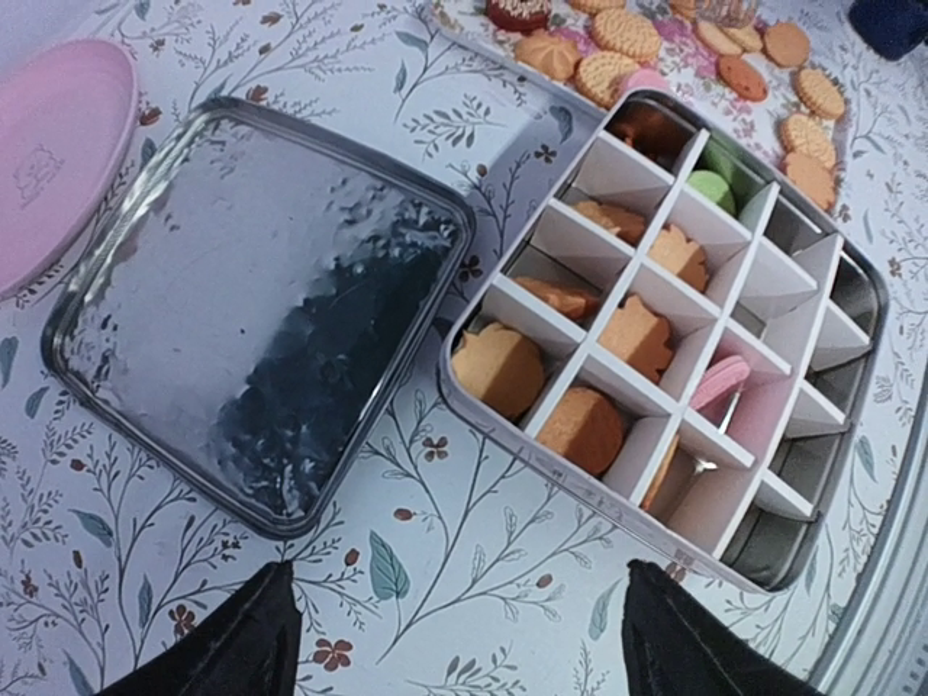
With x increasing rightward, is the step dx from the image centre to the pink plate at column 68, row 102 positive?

No.

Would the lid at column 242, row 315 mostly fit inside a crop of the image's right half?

No.

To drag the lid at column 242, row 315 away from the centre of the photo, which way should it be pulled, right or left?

Left.

